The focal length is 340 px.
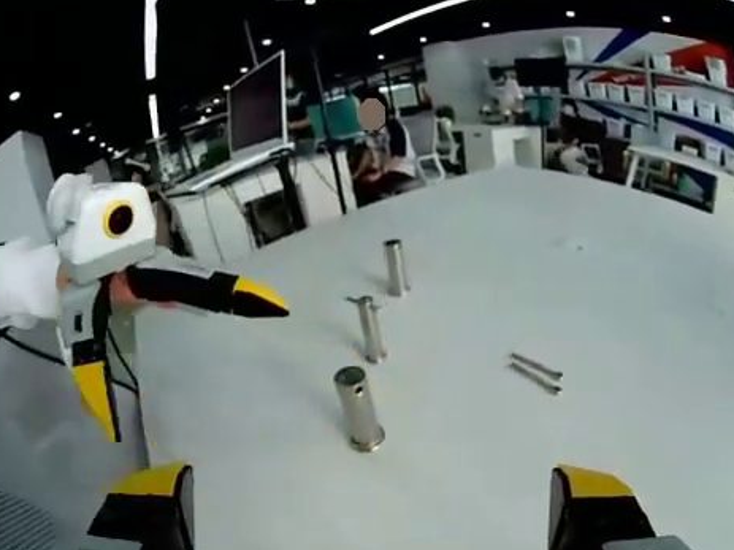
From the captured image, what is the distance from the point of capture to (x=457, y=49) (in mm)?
4715

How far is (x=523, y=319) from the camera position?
0.313 meters

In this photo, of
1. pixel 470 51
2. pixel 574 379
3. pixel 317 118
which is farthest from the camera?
pixel 470 51

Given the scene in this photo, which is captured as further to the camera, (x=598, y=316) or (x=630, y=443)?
(x=598, y=316)

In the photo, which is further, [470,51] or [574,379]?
[470,51]

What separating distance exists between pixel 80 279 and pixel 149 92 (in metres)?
5.451

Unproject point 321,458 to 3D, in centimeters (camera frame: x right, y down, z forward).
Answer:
(-3.2, 12.8, 20.8)

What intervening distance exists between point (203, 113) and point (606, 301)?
546.0 centimetres

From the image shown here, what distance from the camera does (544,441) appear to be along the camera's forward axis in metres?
0.187

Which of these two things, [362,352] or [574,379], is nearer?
[574,379]

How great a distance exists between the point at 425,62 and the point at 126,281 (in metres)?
6.392

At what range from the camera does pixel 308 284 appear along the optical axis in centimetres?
46.0

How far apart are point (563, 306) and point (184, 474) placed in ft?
1.186

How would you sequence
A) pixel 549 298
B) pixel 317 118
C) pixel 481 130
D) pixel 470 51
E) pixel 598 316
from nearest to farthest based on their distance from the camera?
pixel 598 316 < pixel 549 298 < pixel 317 118 < pixel 481 130 < pixel 470 51

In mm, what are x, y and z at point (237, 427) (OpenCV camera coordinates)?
(-109, 124, 244)

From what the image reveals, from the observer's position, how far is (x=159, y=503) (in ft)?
0.201

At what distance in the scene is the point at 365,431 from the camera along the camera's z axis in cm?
20.2

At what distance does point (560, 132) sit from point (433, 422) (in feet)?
14.609

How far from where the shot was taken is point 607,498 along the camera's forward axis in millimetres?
61

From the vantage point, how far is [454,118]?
401.1 cm

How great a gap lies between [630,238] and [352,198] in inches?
81.55

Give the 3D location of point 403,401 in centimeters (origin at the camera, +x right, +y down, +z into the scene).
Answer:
(2.9, 9.8, 24.7)

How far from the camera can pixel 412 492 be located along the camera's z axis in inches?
6.89
